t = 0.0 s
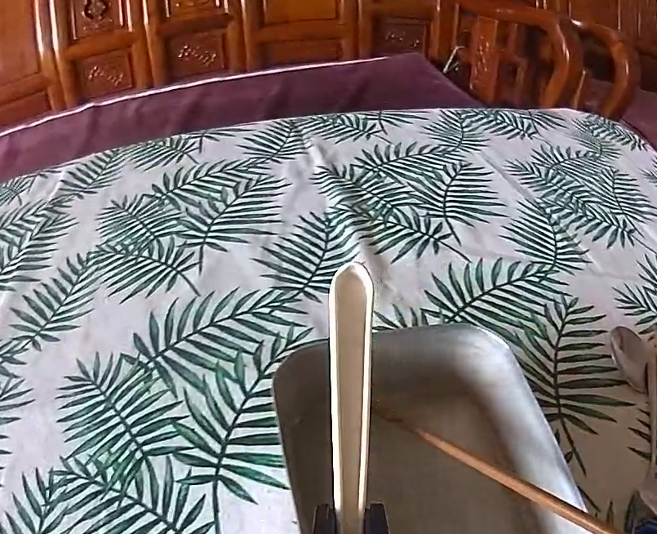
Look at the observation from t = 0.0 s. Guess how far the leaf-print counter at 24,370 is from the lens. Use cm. 30.2 cm
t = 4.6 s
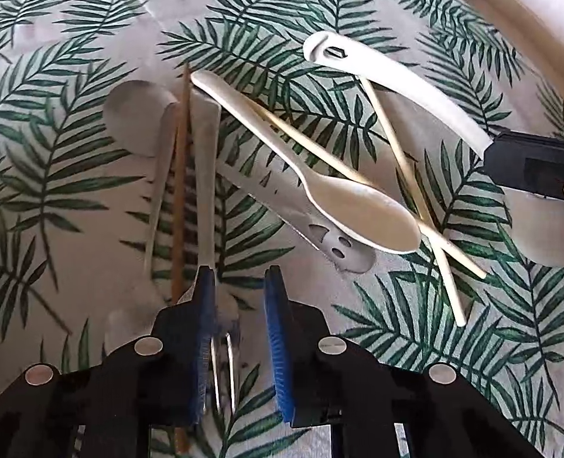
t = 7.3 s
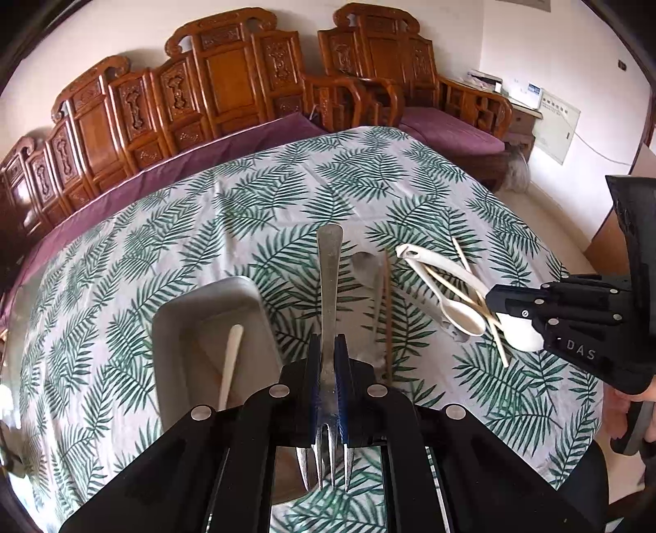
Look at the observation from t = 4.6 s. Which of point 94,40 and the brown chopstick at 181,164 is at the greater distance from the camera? Point 94,40
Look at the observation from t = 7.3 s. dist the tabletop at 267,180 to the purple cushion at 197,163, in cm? 54.9 cm
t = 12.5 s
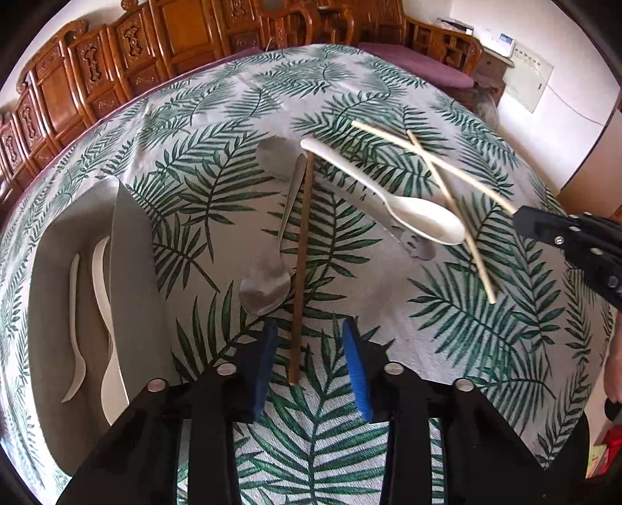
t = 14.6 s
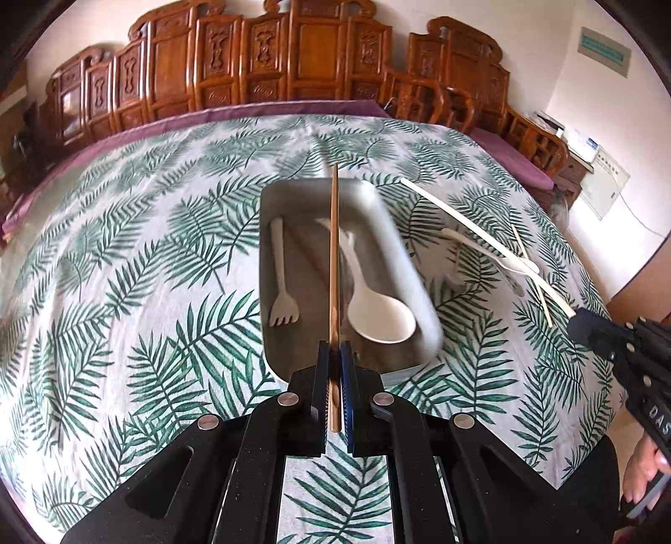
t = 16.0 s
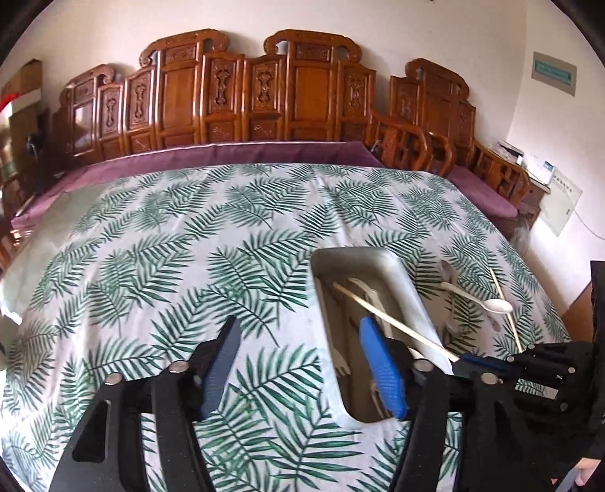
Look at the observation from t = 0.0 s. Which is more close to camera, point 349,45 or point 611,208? Point 611,208
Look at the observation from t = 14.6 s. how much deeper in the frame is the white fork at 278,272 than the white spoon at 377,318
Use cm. 3.7 cm
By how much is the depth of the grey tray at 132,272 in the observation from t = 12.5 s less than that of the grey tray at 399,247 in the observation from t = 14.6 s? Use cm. 10.4 cm
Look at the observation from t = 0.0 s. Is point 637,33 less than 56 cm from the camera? No
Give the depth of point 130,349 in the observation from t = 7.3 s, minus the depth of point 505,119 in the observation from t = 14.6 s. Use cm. -80.4 cm
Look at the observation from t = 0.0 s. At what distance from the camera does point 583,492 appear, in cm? 23.0 cm
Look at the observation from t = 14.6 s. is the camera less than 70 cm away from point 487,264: Yes
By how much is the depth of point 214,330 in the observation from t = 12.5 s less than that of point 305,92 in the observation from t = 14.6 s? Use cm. 80.9 cm
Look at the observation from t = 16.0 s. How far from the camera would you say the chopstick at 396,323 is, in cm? 25.5 cm
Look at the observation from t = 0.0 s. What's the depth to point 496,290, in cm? 35.6 cm
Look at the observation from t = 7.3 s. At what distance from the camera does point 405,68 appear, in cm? 96.7 cm
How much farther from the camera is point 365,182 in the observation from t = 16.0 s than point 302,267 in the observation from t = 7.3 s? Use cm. 27.8 cm
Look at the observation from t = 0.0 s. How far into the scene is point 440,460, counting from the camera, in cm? 24.7 cm
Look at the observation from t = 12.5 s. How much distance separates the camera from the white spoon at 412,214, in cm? 16.6 cm
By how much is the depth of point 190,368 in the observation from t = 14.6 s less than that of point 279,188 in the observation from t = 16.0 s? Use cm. 33.6 cm
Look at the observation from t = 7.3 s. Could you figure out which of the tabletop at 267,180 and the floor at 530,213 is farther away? The floor
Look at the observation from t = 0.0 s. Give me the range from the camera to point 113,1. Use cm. 98.1 cm
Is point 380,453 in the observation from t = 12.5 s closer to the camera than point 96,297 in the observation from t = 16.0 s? Yes
